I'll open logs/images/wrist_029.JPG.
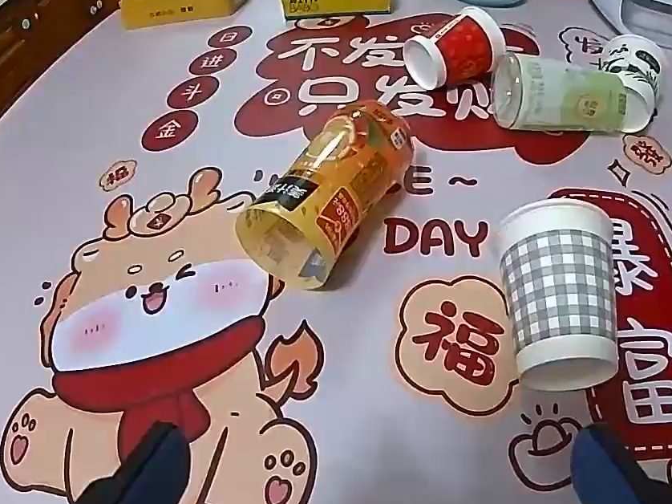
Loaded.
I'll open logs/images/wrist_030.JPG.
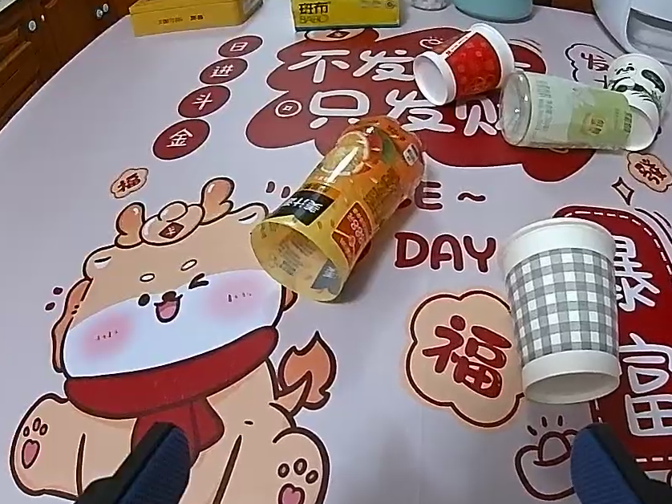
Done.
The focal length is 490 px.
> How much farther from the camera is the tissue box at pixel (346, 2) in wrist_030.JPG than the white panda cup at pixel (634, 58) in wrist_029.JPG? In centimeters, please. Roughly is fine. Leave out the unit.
16
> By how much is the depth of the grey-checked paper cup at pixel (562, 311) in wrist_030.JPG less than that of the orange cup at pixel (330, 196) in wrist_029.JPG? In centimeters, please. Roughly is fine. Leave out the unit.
4
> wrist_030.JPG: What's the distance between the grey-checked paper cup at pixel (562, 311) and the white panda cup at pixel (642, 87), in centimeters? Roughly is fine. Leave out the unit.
29
